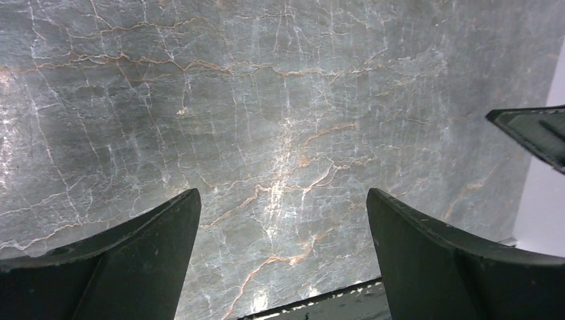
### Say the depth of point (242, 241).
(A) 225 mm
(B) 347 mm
(A) 225 mm

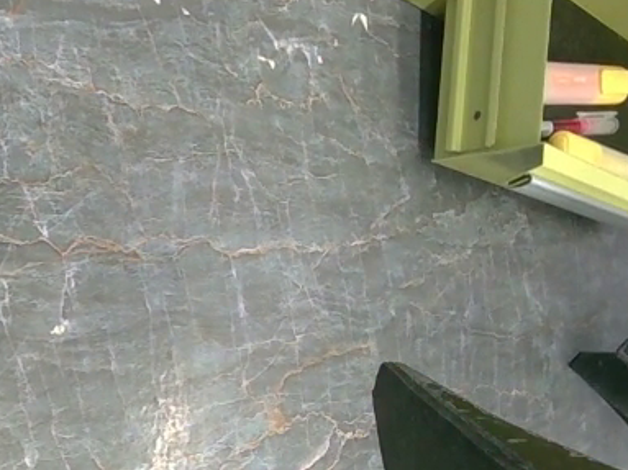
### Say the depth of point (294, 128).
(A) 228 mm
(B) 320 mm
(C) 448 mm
(B) 320 mm

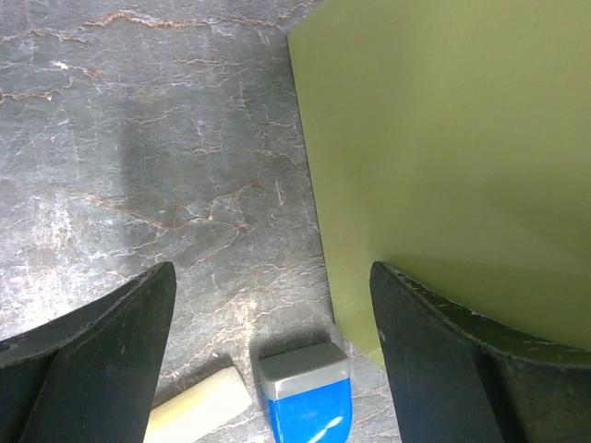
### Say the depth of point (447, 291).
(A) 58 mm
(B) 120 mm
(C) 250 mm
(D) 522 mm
(B) 120 mm

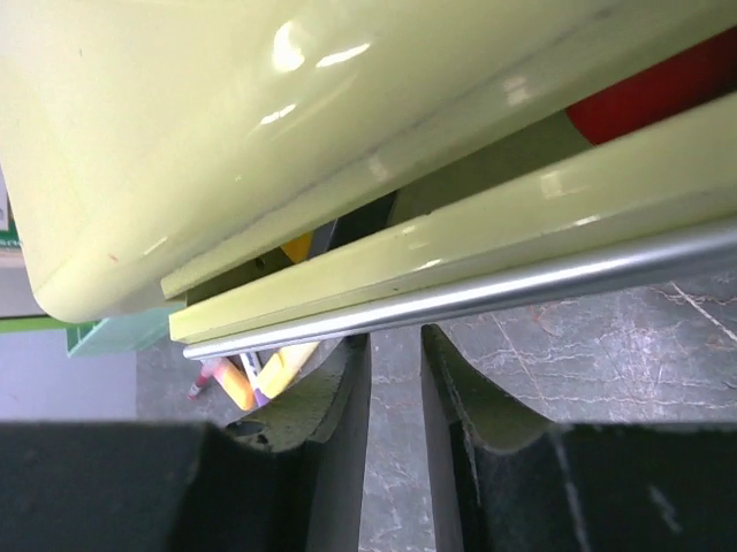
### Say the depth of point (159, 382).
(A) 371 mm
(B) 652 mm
(B) 652 mm

